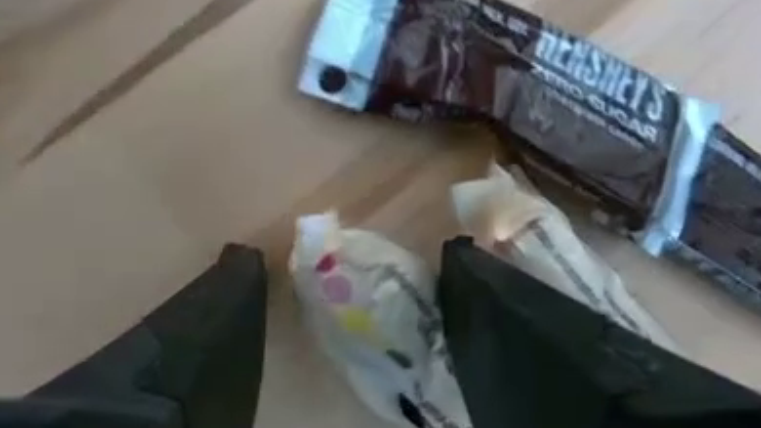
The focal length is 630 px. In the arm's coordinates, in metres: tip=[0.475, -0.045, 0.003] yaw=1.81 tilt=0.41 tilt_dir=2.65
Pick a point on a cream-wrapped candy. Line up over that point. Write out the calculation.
Cream-wrapped candy: at (375, 337)
Where the gripper would land: (356, 267)
Error right in the picture ≈ 0.000 m
Error up in the picture ≈ -0.009 m
Picture right, in the arm's axes = (cos(yaw), sin(yaw)) = (cos(1.81), sin(1.81)) = (-0.237, 0.972)
Picture up, in the arm's axes = (-sin(yaw), cos(yaw)) = (-0.972, -0.237)
Move = error right × picture right + error up × picture up = 0.000 × (-0.237, 0.972) + (-0.009) × (-0.972, -0.237) = (0.009, 0.002) m
Target = tip + move = (0.475, -0.045) + (0.009, 0.002) = (0.484, -0.043) m
Length of the move = √(0.009² + 0.002²) = 0.009 m
Already lined up (within 0.02 m)? 0.009 < 0.02, so yes
